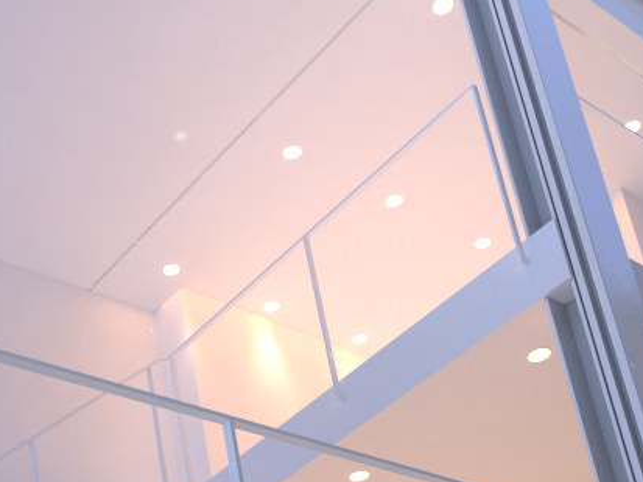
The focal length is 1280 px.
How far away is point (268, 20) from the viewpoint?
3895 mm

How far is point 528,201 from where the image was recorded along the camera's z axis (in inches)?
128

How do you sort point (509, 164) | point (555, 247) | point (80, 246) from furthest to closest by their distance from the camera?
point (80, 246) → point (509, 164) → point (555, 247)

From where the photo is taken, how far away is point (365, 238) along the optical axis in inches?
186

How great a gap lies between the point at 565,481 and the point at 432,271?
4.20 ft

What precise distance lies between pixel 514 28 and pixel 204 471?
176cm

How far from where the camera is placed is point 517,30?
346cm

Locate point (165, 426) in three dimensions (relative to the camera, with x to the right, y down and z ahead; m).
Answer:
(-0.55, 0.64, 4.53)

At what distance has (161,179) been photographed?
431 cm

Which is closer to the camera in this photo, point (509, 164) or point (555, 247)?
point (555, 247)

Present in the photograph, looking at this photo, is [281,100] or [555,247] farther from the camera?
[281,100]

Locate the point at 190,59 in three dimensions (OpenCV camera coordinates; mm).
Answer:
(-374, -487, 3951)

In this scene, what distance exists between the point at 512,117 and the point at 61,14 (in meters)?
1.25

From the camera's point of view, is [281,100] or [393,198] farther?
[393,198]

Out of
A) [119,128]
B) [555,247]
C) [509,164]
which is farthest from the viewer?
[119,128]

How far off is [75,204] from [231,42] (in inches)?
31.1

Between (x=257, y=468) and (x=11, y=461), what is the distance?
2.79 feet

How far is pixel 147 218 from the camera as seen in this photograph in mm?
4439

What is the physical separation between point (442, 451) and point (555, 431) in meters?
0.32

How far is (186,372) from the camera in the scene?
458cm

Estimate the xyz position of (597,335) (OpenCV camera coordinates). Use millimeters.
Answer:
(611, 208, 2904)

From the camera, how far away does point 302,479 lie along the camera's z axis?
3.57 m

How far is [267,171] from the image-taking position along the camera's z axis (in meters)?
4.37
